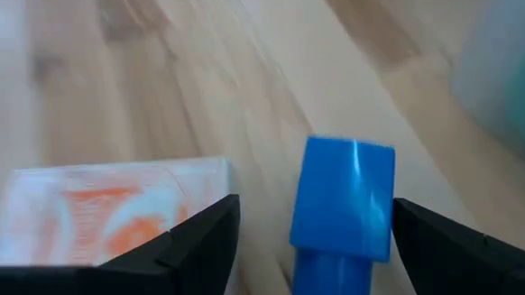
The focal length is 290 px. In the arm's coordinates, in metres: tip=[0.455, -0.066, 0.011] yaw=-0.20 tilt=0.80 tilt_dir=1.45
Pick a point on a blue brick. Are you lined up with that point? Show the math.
Blue brick: at (345, 211)
Where the gripper would land if it went straight down: (317, 208)
Error right in the image ≈ 0.008 m
Error up in the image ≈ -0.005 m
Image right, in the arm's axes = (cos(yaw), sin(yaw)) = (cos(-0.20), sin(-0.20)) = (0.980, -0.199)
Image up, in the arm's axes = (-sin(yaw), cos(yaw)) = (0.199, 0.980)
Move = error right · image right + error up · image up = 0.008 · (0.980, -0.199) + (-0.005) · (0.199, 0.980) = (0.007, -0.006) m
Goal = tip + move = (0.455, -0.066) + (0.007, -0.006) = (0.462, -0.072) m
Length of the move = √(0.007² + (-0.006)²) = 0.009 m
Lined up (within 0.02 m)? 0.009 < 0.02, so yes
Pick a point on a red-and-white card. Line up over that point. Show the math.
Red-and-white card: at (100, 211)
Where the gripper would land if it went straight down: (317, 208)
Error right in the image ≈ -0.086 m
Error up in the image ≈ -0.001 m
Image right, in the arm's axes = (cos(yaw), sin(yaw)) = (cos(-0.20), sin(-0.20)) = (0.980, -0.199)
Image up, in the arm's axes = (-sin(yaw), cos(yaw)) = (0.199, 0.980)
Move = error right · image right + error up · image up = -0.086 · (0.980, -0.199) + (-0.001) · (0.199, 0.980) = (-0.084, 0.016) m
Goal = tip + move = (0.455, -0.066) + (-0.084, 0.016) = (0.371, -0.050) m
Length of the move = √((-0.084)² + 0.016²) = 0.086 m
Lined up already (within 0.02 m)? 0.086 ≥ 0.02, so no
